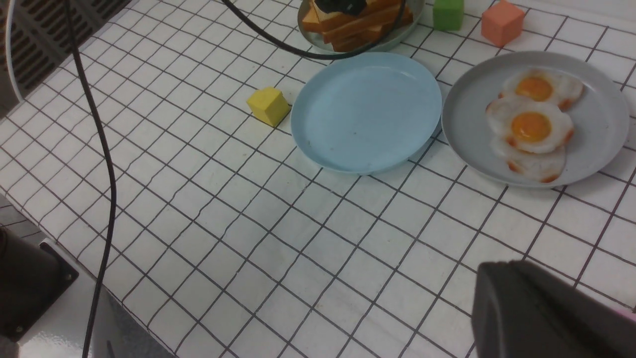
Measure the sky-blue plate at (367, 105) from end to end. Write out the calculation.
True size: about 18.5 cm
Edges: (293, 136), (439, 91)
Apparent size = sqrt((439 - 293)^2 + (136 - 91)^2) = 153 px
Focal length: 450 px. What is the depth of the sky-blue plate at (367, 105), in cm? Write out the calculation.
Depth = focal length * true size / apparent size = 450 * 18.5 / 153 = 54.4 cm
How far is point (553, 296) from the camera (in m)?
0.09
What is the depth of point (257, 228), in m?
0.52
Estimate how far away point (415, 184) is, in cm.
49.7
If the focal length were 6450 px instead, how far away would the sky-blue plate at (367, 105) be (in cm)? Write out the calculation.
Depth = focal length * true size / apparent size = 6450 * 18.5 / 153 = 779.9 cm
